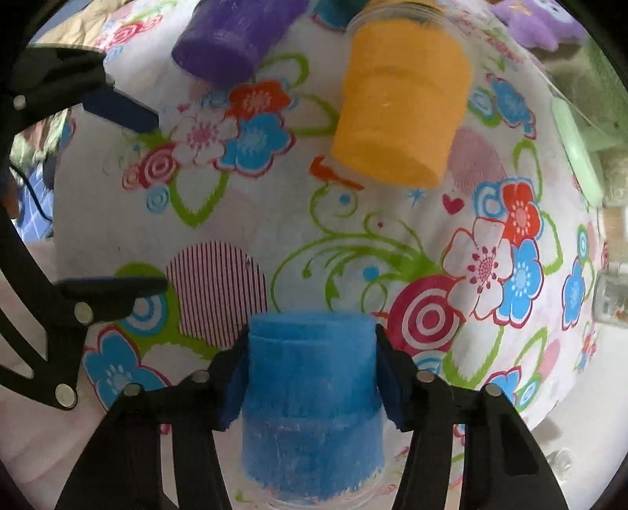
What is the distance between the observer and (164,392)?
0.213ft

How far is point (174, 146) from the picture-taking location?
114 millimetres

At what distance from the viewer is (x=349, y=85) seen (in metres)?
0.085

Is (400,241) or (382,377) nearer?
(382,377)

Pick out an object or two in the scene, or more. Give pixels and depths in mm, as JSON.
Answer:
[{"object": "blue cup", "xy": [311, 392], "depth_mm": 76}]

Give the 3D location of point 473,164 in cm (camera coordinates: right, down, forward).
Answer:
(11.2, -7.2, 13.0)

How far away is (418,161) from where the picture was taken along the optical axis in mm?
79

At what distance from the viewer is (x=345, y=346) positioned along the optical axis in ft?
0.267

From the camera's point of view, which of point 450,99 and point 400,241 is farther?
point 400,241

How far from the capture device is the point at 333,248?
0.125 meters

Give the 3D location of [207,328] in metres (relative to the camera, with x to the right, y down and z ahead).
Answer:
(-0.057, 0.033, 0.121)

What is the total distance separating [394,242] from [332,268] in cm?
3.8

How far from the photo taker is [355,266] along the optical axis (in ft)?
0.414

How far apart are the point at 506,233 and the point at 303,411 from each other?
17.6cm

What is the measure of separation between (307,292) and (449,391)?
8.3cm

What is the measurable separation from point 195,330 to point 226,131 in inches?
4.52

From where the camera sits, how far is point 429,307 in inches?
5.15
